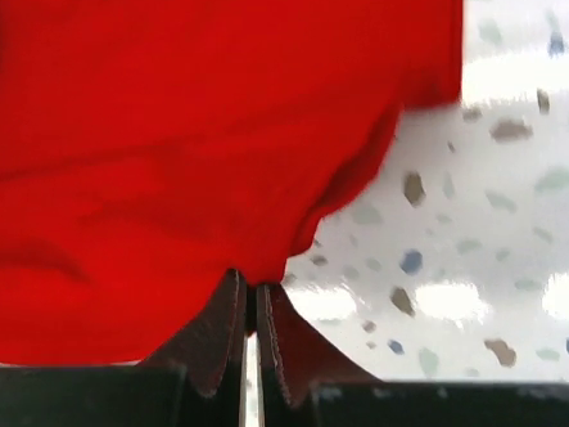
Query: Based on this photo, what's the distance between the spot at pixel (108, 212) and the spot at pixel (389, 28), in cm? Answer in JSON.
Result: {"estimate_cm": 24.2}
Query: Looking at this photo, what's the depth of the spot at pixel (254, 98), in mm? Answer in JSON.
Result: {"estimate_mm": 342}
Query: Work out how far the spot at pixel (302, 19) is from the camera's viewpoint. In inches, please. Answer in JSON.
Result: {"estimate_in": 12.8}
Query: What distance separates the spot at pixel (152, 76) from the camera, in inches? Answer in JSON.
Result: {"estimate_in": 14.6}
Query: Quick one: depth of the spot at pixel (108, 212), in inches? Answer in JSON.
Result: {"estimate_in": 15.2}
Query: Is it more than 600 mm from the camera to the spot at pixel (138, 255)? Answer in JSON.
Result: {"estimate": false}
